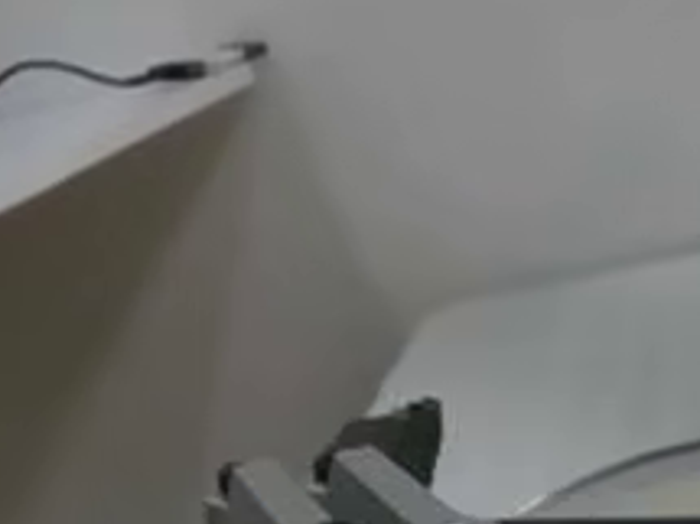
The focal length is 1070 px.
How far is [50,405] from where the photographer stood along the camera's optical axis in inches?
39.03

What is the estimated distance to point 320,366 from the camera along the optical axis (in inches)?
35.08

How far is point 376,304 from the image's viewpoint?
85.5 centimetres

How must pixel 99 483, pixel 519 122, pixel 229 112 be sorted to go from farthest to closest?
pixel 99 483, pixel 229 112, pixel 519 122

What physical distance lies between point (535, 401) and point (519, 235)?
210 mm

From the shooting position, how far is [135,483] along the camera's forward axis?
0.99 metres

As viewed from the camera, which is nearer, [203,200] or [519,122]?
[519,122]

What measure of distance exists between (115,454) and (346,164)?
1.129ft

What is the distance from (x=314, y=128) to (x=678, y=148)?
0.27 meters

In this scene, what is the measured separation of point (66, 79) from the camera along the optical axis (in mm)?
860

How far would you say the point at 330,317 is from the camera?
2.861ft

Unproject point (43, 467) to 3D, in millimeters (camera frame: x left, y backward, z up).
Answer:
(251, -1018, -172)

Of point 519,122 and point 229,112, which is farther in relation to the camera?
point 229,112

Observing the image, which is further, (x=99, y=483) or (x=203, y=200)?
(x=99, y=483)

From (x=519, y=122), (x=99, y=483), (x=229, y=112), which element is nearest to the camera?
(x=519, y=122)

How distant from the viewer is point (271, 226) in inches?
33.83

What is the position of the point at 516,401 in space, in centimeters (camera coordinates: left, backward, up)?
(-9.6, -61.9, -8.0)

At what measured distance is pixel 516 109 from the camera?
2.487 feet

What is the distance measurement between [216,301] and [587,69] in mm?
355

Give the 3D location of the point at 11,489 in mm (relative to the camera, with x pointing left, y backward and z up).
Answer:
(282, -1040, -194)

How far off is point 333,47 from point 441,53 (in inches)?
3.15

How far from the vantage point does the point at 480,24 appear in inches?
29.32

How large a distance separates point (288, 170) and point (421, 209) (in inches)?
4.18
